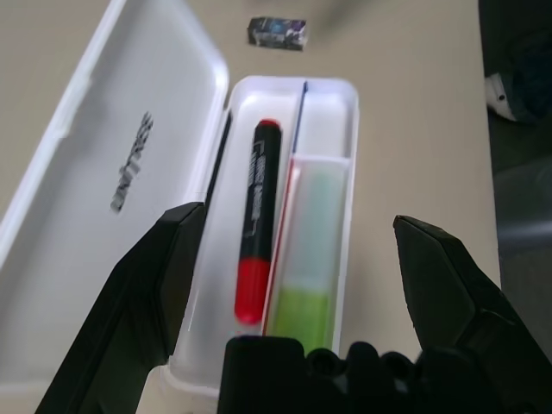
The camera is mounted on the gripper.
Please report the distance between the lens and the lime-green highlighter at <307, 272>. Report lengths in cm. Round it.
19 centimeters.
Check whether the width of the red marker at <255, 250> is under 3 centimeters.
Yes.
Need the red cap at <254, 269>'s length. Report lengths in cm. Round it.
3 centimeters.
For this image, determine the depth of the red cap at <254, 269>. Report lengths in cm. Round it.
19 centimeters.
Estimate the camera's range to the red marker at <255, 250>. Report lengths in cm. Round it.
19 centimeters.
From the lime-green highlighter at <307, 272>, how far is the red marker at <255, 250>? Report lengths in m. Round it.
0.03 meters.
